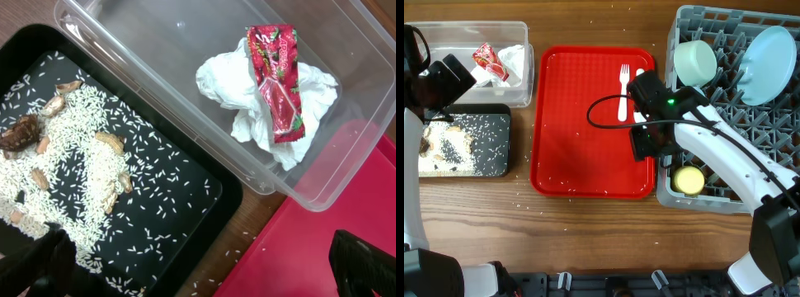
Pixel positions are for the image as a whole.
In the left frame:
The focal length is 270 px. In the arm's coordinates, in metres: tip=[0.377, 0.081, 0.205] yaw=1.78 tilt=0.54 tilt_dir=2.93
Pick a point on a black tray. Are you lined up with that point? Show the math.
Black tray: pixel (169, 206)
Where the gripper would land: (156, 185)
Error right in the image ≈ 0.014 m
Error up in the image ≈ -0.024 m
Image right, in the arm's axes = (cos(yaw), sin(yaw)) = (cos(1.78), sin(1.78)) = (-0.208, 0.978)
Image up, in the arm's axes = (-sin(yaw), cos(yaw)) = (-0.978, -0.208)
Move = error right × image right + error up × image up = 0.014 × (-0.208, 0.978) + (-0.024) × (-0.978, -0.208) = (0.021, 0.019) m
New position = tip + move = (0.377, 0.081) + (0.021, 0.019) = (0.398, 0.100) m
Length of the move = √(0.021² + 0.019²) = 0.028 m
Lined up (within 0.02 m)? 0.028 ≥ 0.02, so no
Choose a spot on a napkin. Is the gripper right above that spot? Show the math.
Napkin: pixel (244, 104)
Where the gripper would land: (156, 185)
Error right in the image ≈ 0.086 m
Error up in the image ≈ 0.088 m
Image right, in the arm's axes = (cos(yaw), sin(yaw)) = (cos(1.78), sin(1.78)) = (-0.208, 0.978)
Image up, in the arm's axes = (-sin(yaw), cos(yaw)) = (-0.978, -0.208)
Move = error right × image right + error up × image up = 0.086 × (-0.208, 0.978) + 0.088 × (-0.978, -0.208) = (-0.104, 0.066) m
New position = tip + move = (0.377, 0.081) + (-0.104, 0.066) = (0.273, 0.147) m
Length of the move = √((-0.104)² + 0.066²) = 0.123 m
Lined up (within 0.02 m)? 0.123 ≥ 0.02, so no
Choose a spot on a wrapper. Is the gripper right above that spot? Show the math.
Wrapper: pixel (276, 70)
Where the gripper would land: (156, 185)
Error right in the image ≈ 0.121 m
Error up in the image ≈ 0.126 m
Image right, in the arm's axes = (cos(yaw), sin(yaw)) = (cos(1.78), sin(1.78)) = (-0.208, 0.978)
Image up, in the arm's axes = (-sin(yaw), cos(yaw)) = (-0.978, -0.208)
Move = error right × image right + error up × image up = 0.121 × (-0.208, 0.978) + 0.126 × (-0.978, -0.208) = (-0.148, 0.092) m
New position = tip + move = (0.377, 0.081) + (-0.148, 0.092) = (0.229, 0.173) m
Length of the move = √((-0.148)² + 0.092²) = 0.174 m
Lined up (within 0.02 m)? 0.174 ≥ 0.02, so no
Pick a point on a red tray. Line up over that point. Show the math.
Red tray: pixel (351, 222)
Where the gripper would land: (156, 185)
Error right in the image ≈ 0.266 m
Error up in the image ≈ -0.057 m
Image right, in the arm's axes = (cos(yaw), sin(yaw)) = (cos(1.78), sin(1.78)) = (-0.208, 0.978)
Image up, in the arm's axes = (-sin(yaw), cos(yaw)) = (-0.978, -0.208)
Move = error right × image right + error up × image up = 0.266 × (-0.208, 0.978) + (-0.057) × (-0.978, -0.208) = (0.000, 0.272) m
New position = tip + move = (0.377, 0.081) + (0.000, 0.272) = (0.377, 0.353) m
Length of the move = √(0.000² + 0.272²) = 0.272 m
Already lined up (within 0.02 m)? 0.272 ≥ 0.02, so no
